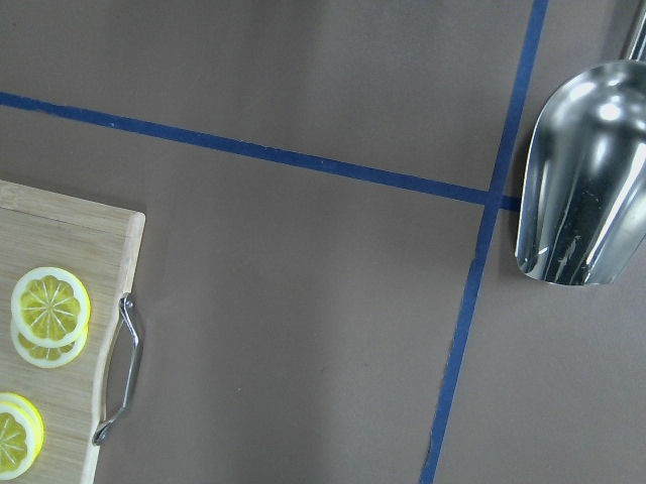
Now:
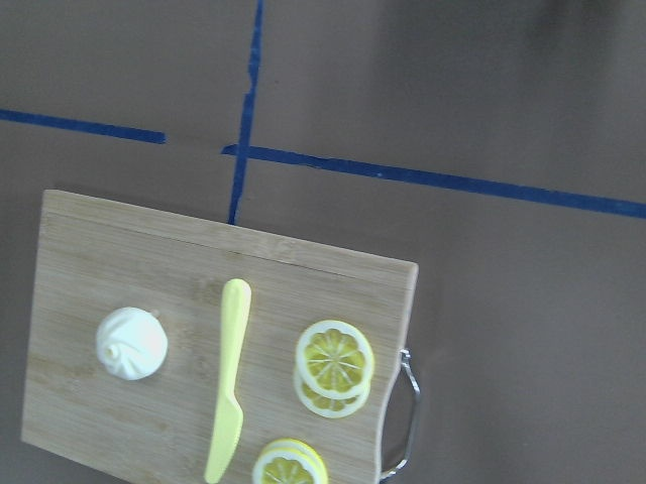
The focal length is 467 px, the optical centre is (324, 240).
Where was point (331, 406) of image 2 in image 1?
[47, 356]
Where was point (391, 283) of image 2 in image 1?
[111, 230]
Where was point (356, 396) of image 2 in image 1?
[71, 344]
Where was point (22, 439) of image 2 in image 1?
out of view
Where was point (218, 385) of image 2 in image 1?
out of view
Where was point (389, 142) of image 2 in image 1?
[122, 93]
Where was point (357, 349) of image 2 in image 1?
[73, 296]
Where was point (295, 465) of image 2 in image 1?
[7, 418]
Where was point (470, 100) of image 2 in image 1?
[198, 58]
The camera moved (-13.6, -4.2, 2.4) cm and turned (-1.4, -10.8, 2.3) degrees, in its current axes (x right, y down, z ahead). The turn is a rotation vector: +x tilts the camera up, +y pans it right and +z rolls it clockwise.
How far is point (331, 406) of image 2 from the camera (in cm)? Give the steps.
Match in image 1: (47, 356)
Lens distortion: small
Without the rotation = (47, 356) rotated by (1.4, 10.8, -2.3) degrees = (160, 343)
Parallax in x = 160 - 331 = -171 px
Pixels from centre = 160 - 324 = -164 px
Depth = (focal length · move right - pixels from centre · move ahead) / parallax = (467 · (-13.6) - (-164) · 2.4) / (-171) = (-6351.2 - (-393.6)) / (-171) = -5957.6 / (-171) = 34.8 cm
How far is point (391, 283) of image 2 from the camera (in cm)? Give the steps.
Match in image 1: (111, 230)
Lens distortion: small
Without the rotation = (111, 230) rotated by (1.4, 10.8, -2.3) degrees = (209, 226)
Parallax in x = 209 - 391 = -182 px
Pixels from centre = 209 - 324 = -115 px
Depth = (focal length · move right - pixels from centre · move ahead) / parallax = (467 · (-13.6) - (-115) · 2.4) / (-182) = (-6351.2 - (-276)) / (-182) = -6075.2 / (-182) = 33.4 cm
